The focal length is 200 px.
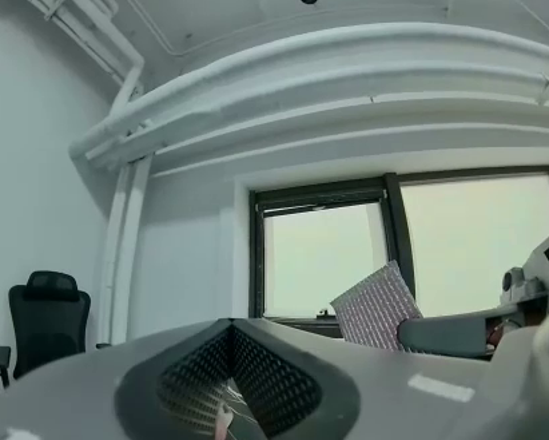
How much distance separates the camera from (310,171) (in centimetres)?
121.3

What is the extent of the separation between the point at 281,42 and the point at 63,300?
1837mm

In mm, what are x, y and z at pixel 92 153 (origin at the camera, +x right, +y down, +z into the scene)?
(-1413, -553, 1148)

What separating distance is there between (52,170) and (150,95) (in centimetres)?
95.0

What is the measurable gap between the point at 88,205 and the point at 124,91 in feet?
3.00

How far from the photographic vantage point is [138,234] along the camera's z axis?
1288mm

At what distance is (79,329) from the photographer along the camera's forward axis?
2.652ft

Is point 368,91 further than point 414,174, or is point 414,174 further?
point 414,174

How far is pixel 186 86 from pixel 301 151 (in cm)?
70.6

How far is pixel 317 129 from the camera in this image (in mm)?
1183

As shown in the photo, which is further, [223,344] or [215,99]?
[215,99]

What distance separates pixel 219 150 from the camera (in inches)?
51.82

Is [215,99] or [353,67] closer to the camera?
[353,67]

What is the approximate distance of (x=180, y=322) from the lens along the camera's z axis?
102.5 cm

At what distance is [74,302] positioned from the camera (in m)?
0.84

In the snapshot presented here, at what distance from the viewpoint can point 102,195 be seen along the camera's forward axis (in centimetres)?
126.9

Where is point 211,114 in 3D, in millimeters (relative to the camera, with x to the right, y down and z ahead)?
(-312, -562, 950)

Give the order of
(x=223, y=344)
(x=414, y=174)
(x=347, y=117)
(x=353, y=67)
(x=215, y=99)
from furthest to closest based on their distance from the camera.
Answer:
1. (x=414, y=174)
2. (x=347, y=117)
3. (x=215, y=99)
4. (x=353, y=67)
5. (x=223, y=344)

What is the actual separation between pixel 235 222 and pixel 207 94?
30.85 inches

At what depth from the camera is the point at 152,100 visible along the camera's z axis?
2.592 ft

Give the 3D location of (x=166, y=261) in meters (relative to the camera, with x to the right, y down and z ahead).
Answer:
(-0.697, 0.276, 1.168)

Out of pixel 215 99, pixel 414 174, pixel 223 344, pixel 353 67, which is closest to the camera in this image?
pixel 223 344

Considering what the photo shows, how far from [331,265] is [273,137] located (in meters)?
0.90
